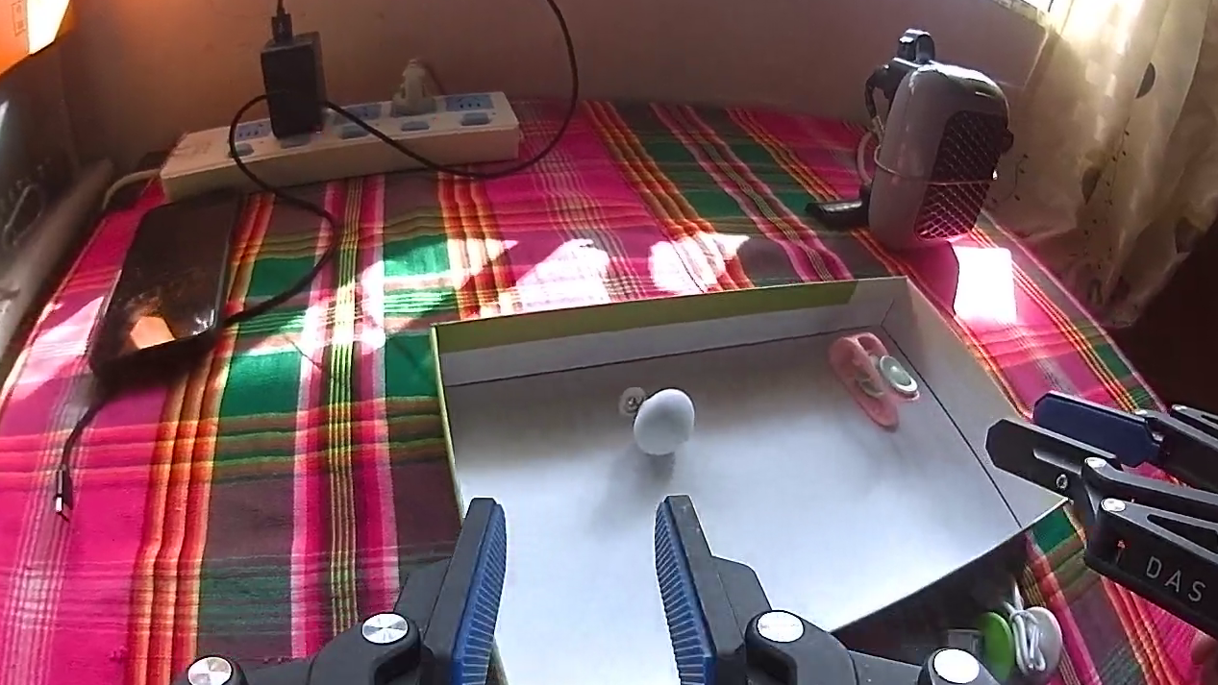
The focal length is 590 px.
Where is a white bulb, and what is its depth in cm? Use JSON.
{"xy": [663, 421], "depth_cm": 21.6}
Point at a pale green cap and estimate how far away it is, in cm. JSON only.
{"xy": [900, 374], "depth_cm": 24.5}
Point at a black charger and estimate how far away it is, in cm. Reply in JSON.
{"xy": [293, 85], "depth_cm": 33.0}
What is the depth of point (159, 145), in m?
0.408
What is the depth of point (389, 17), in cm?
40.4
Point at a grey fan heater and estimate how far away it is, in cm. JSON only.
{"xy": [938, 153], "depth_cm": 30.4}
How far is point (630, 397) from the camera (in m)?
0.240
